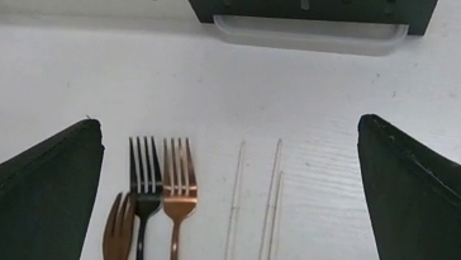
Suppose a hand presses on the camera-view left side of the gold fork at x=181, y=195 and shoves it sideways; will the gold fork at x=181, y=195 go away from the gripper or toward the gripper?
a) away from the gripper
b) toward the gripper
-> b
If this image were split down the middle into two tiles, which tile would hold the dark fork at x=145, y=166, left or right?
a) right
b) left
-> b
